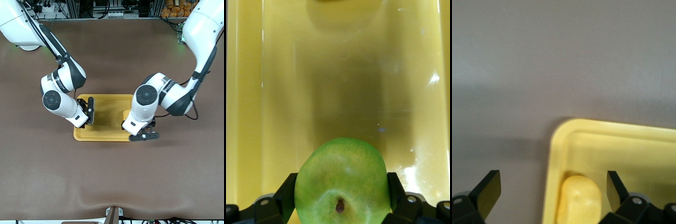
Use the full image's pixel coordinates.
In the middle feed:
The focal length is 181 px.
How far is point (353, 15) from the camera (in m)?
0.21
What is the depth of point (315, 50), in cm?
21.7
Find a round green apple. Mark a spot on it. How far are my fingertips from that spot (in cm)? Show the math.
Where the fingertips would meet: at (343, 178), depth ≈ 16.4 cm
Round green apple: at (340, 184), depth ≈ 12.4 cm
Forward = object depth - fingertip depth = 12.4 - 16.4 = -4.0 cm
Right of the fingertips ≈ 0.1 cm
Down from the fingertips ≈ -1.1 cm
Straight-line distance = √(forward² + right² + down²) = √((-4.0)² + 0.1² + (-1.1)²) = 4.1 cm
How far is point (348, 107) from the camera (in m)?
0.21
